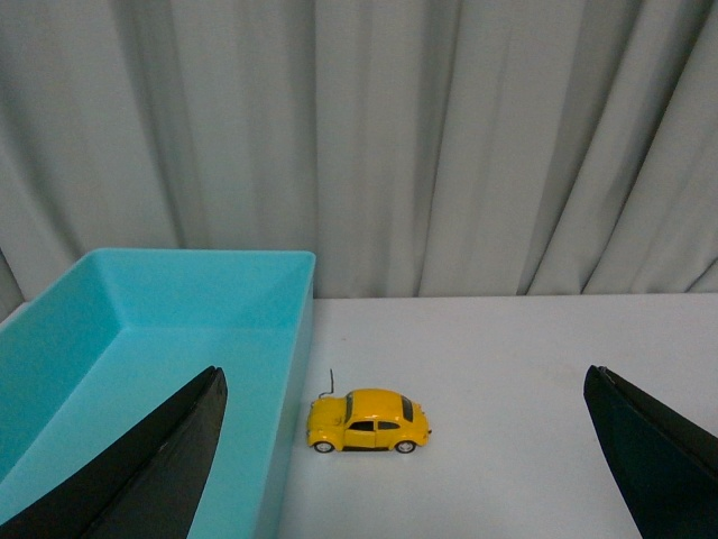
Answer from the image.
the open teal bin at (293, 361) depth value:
33 cm.
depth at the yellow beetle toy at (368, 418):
36 cm.
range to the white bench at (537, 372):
47 cm.
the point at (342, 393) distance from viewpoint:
44 cm.
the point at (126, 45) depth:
39 cm.
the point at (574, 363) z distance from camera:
48 cm.
